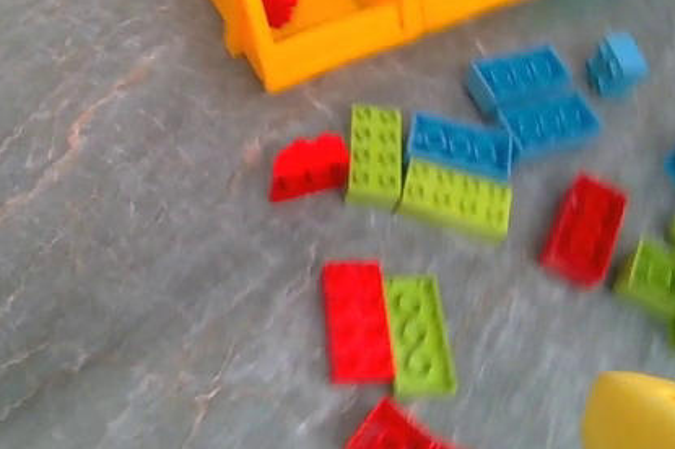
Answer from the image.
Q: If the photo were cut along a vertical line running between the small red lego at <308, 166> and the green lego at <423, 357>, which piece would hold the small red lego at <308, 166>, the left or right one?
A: left
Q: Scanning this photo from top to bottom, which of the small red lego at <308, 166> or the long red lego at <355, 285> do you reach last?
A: the long red lego
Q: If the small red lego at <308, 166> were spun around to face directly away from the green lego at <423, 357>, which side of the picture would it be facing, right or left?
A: left
